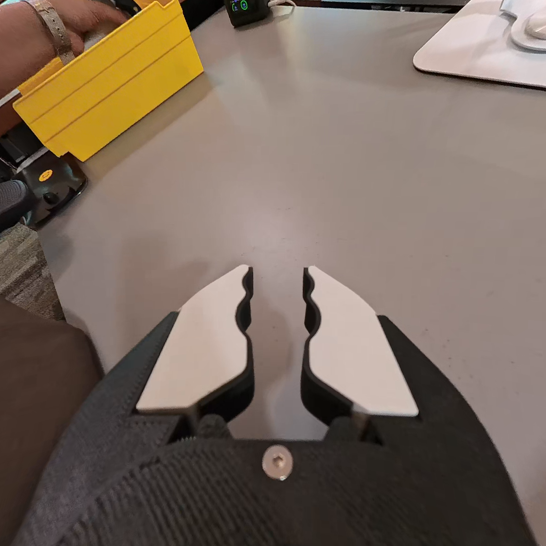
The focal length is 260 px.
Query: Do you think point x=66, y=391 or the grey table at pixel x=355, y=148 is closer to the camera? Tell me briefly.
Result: That would be point x=66, y=391.
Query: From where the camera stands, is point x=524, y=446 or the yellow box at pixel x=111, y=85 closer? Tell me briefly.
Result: Point x=524, y=446 is closest.
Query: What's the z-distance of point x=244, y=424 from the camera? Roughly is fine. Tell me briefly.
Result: Depth: 177 mm.
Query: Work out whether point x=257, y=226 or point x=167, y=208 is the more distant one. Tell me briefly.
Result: point x=167, y=208
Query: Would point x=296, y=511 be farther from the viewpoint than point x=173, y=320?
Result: no
